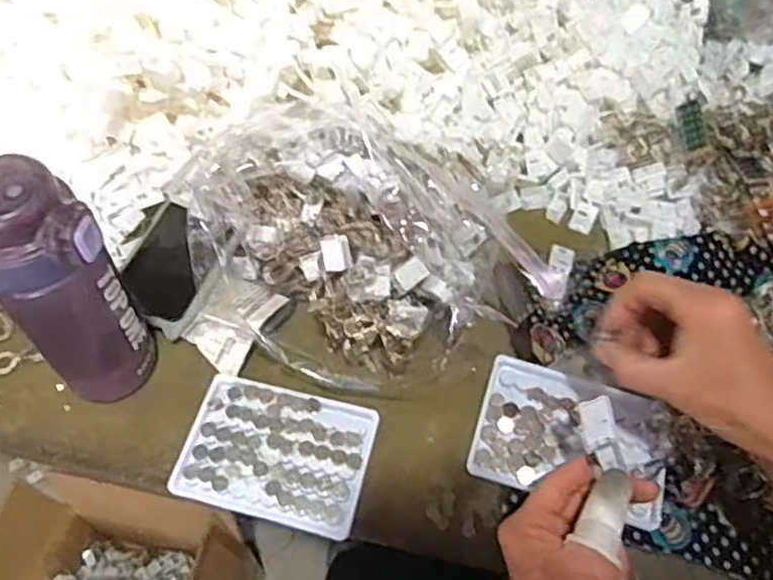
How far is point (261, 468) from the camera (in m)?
0.48
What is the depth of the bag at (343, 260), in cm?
54.4
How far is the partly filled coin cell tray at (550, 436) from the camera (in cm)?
48.1
